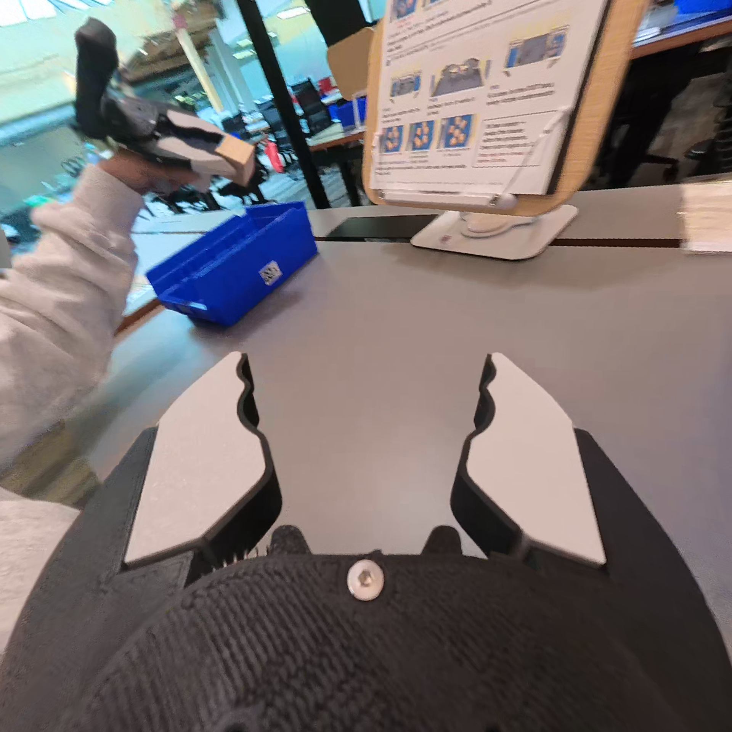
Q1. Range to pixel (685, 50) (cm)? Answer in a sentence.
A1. The estimated depth of pixel (685, 50) from the camera is 101.6 centimetres.

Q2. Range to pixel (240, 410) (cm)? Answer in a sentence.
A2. The estimated depth of pixel (240, 410) from the camera is 9.1 centimetres.

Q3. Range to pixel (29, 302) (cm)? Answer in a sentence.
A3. The estimated depth of pixel (29, 302) from the camera is 36.6 centimetres.

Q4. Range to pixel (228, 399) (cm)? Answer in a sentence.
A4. The estimated depth of pixel (228, 399) from the camera is 9.5 centimetres.

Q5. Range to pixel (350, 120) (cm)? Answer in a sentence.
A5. The estimated depth of pixel (350, 120) from the camera is 205.4 centimetres.

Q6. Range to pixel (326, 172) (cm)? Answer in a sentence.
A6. The estimated depth of pixel (326, 172) from the camera is 458.0 centimetres.

